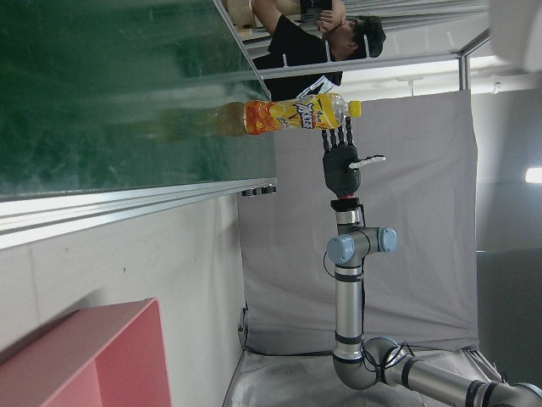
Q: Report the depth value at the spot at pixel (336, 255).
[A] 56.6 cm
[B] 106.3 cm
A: B
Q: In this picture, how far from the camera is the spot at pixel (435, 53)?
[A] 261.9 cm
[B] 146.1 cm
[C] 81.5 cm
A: B
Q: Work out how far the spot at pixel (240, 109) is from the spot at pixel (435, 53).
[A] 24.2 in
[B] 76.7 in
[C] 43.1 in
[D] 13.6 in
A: C
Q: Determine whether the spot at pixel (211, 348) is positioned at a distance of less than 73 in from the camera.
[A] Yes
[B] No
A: A
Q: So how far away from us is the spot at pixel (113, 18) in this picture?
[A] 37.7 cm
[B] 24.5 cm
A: B
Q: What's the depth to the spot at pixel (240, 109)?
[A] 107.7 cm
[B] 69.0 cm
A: B
